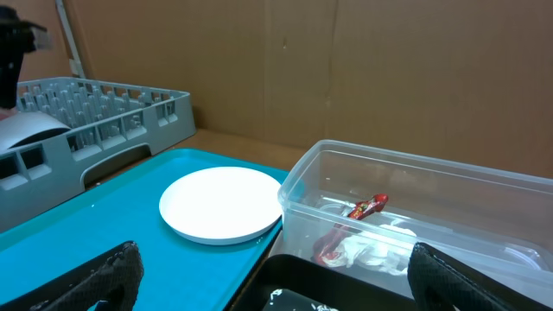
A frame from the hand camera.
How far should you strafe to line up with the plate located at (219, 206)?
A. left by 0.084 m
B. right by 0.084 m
A

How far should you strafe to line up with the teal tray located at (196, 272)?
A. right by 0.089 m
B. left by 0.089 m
B

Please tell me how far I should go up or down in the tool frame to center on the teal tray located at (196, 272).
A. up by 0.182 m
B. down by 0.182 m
B

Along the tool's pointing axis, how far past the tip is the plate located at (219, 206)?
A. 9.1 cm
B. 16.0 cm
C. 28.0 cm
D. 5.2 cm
C

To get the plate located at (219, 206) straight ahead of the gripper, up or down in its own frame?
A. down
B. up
A

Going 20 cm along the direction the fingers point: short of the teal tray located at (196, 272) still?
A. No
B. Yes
A

